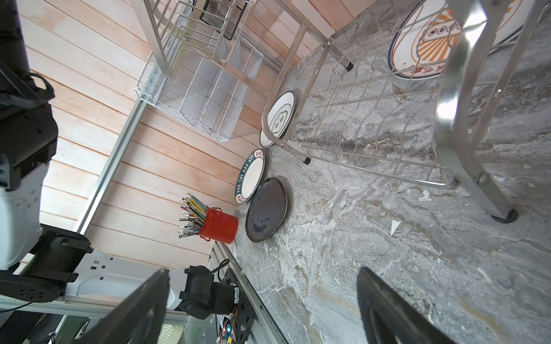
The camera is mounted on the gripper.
axial distance tip to the black plate at [267, 211] (m): 0.349
L/R offset from the gripper to the black plate at [267, 211] (m; positive means right): 0.018
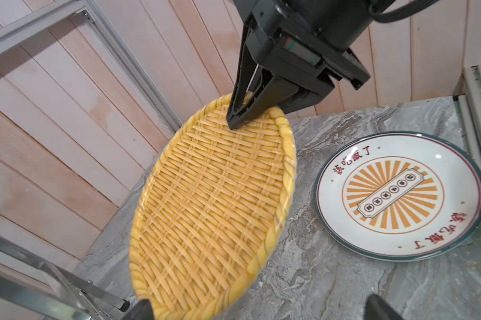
axial distance tip to the yellow woven plate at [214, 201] (m): 0.112
L/R offset from the gripper to the yellow woven plate (m; count right as positive): -0.034
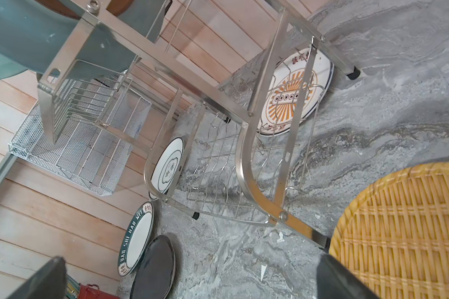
axial distance tip to the steel dish rack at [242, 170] (m): 0.147
L/R offset from the gripper to the steel dish rack (m; positive means right): 0.055
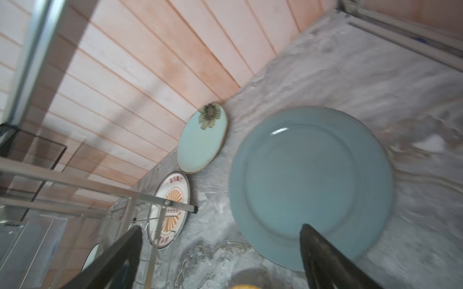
axial distance tip to the grey-blue plate at [311, 174] (m): 0.135
L/R offset from the gripper to the grey-blue plate at [311, 174] (m; positive means right): 0.141
